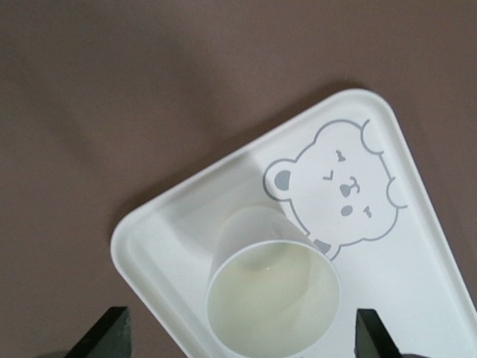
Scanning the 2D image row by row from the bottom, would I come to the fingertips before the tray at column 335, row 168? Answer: Yep.
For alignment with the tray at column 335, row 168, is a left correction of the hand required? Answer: nope
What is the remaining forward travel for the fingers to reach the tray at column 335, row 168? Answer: Roughly 12.0 centimetres.
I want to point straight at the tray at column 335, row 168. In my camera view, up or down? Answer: Shift up.
